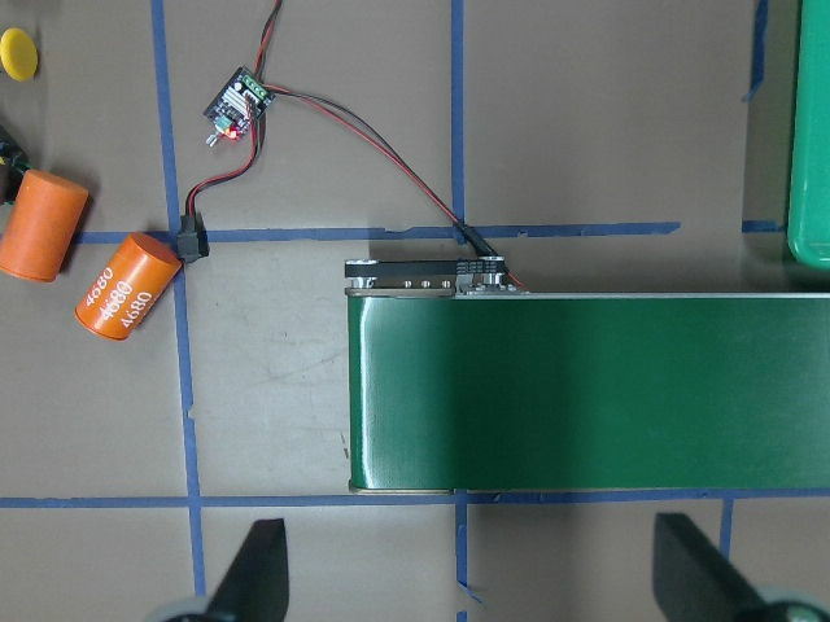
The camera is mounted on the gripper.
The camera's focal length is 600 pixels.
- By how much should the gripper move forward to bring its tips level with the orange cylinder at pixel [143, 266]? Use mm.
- ~318 mm
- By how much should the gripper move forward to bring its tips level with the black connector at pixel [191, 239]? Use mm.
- ~344 mm
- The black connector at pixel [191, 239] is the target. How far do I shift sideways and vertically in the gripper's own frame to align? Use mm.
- 202 mm to the left and 80 mm up
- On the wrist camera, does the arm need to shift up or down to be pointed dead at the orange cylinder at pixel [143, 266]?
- up
